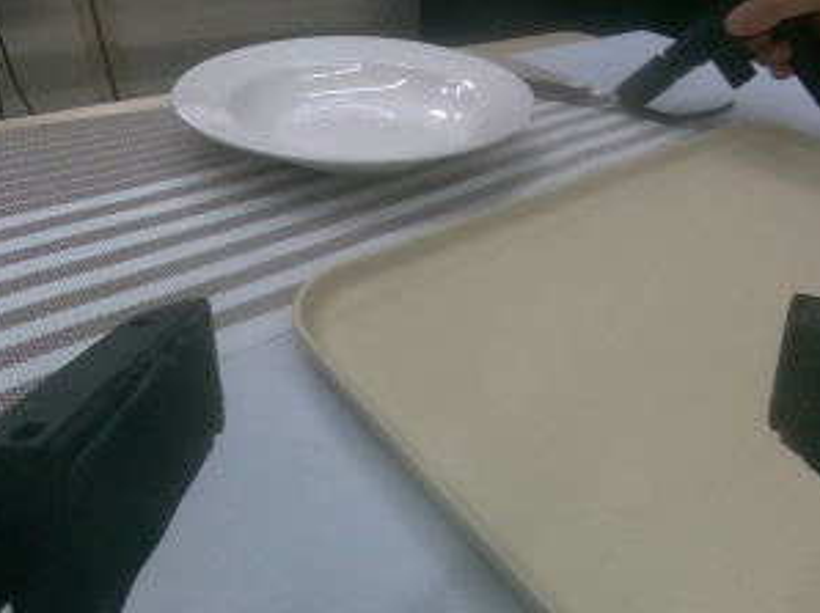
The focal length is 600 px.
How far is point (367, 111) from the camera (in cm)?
40.9
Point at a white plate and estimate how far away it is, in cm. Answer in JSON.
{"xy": [342, 103], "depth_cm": 41.3}
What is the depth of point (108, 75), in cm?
135.5
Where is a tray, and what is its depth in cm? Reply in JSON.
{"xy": [546, 344], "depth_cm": 23.1}
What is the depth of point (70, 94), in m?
1.322
